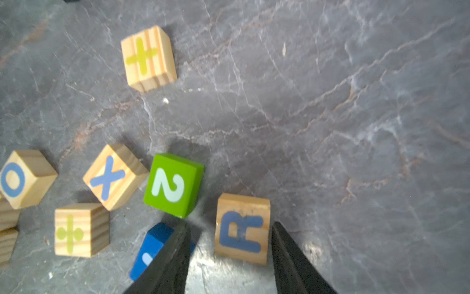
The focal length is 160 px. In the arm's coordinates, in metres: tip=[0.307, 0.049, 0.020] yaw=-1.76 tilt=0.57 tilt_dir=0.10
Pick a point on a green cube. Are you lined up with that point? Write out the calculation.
Green cube: at (172, 195)
Where the gripper would land: (232, 236)
Error right in the picture ≈ -0.036 m
Error up in the picture ≈ 0.021 m
Picture right, in the arm's axes = (cos(yaw), sin(yaw)) = (cos(-1.76), sin(-1.76)) = (-0.188, -0.982)
Picture up, in the arm's axes = (-sin(yaw), cos(yaw)) = (0.982, -0.188)
Move = error right × picture right + error up × picture up = -0.036 × (-0.188, -0.982) + 0.021 × (0.982, -0.188) = (0.027, 0.031) m
New position = tip + move = (0.307, 0.049) + (0.027, 0.031) = (0.334, 0.080) m
Length of the move = √(0.027² + 0.031²) = 0.041 m
Lined up (within 0.02 m)? 0.041 ≥ 0.02, so no
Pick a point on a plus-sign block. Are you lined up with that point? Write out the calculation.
Plus-sign block: at (147, 53)
Where the gripper would land: (232, 236)
Error right in the picture ≈ -0.054 m
Error up in the picture ≈ 0.104 m
Picture right, in the arm's axes = (cos(yaw), sin(yaw)) = (cos(-1.76), sin(-1.76)) = (-0.188, -0.982)
Picture up, in the arm's axes = (-sin(yaw), cos(yaw)) = (0.982, -0.188)
Move = error right × picture right + error up × picture up = -0.054 × (-0.188, -0.982) + 0.104 × (0.982, -0.188) = (0.112, 0.033) m
New position = tip + move = (0.307, 0.049) + (0.112, 0.033) = (0.419, 0.082) m
Length of the move = √(0.112² + 0.033²) = 0.117 m
Lined up (within 0.02 m)? 0.117 ≥ 0.02, so no
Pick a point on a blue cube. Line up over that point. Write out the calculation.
Blue cube: at (159, 234)
Where the gripper would land: (232, 236)
Error right in the picture ≈ -0.047 m
Error up in the picture ≈ -0.003 m
Picture right, in the arm's axes = (cos(yaw), sin(yaw)) = (cos(-1.76), sin(-1.76)) = (-0.188, -0.982)
Picture up, in the arm's axes = (-sin(yaw), cos(yaw)) = (0.982, -0.188)
Move = error right × picture right + error up × picture up = -0.047 × (-0.188, -0.982) + (-0.003) × (0.982, -0.188) = (0.006, 0.047) m
New position = tip + move = (0.307, 0.049) + (0.006, 0.047) = (0.313, 0.096) m
Length of the move = √(0.006² + 0.047²) = 0.047 m
Lined up before the move (within 0.02 m)? 0.047 ≥ 0.02, so no
